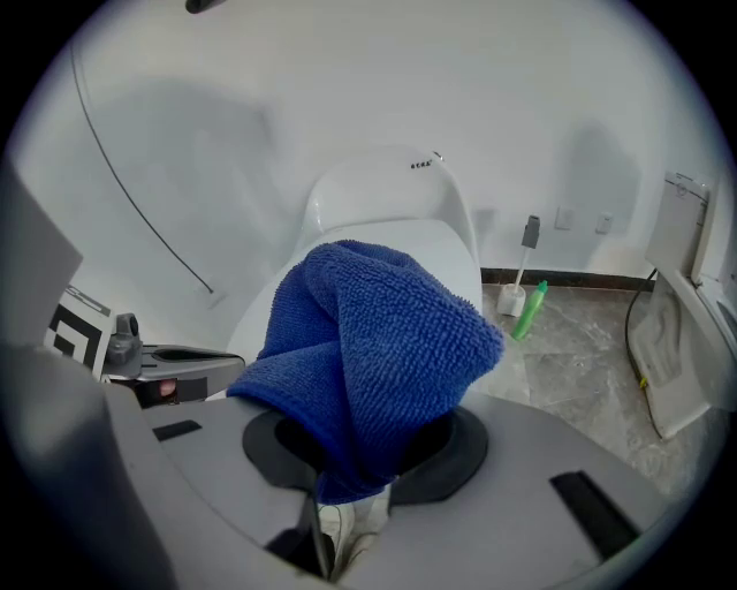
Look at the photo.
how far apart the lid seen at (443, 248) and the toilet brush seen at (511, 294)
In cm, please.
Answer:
approximately 56.3 centimeters
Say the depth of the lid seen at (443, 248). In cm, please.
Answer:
approximately 27.5 centimeters
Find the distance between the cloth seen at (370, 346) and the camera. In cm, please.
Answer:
approximately 7.5 centimeters
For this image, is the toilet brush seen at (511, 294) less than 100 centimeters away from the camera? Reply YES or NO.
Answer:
YES
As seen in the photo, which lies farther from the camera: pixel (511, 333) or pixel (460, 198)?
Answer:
pixel (511, 333)
